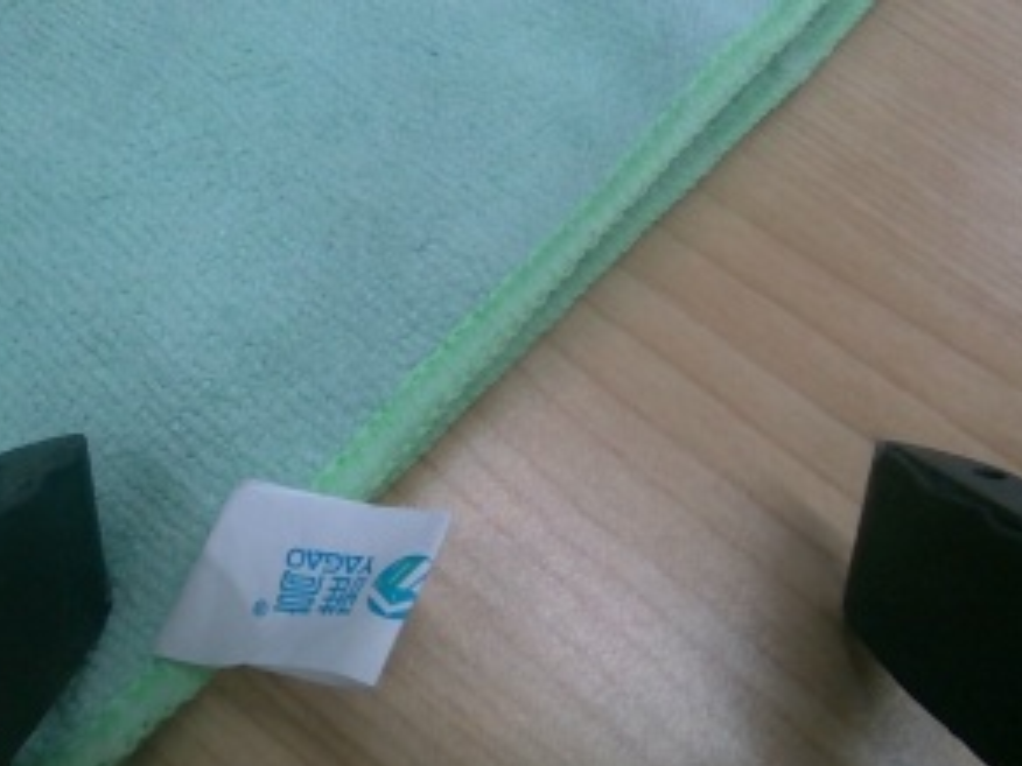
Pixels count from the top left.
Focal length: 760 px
- Please work out how wide the small white care label is.
- 2.7 cm
- what is distance of the towel to the camera
- 10.4 cm
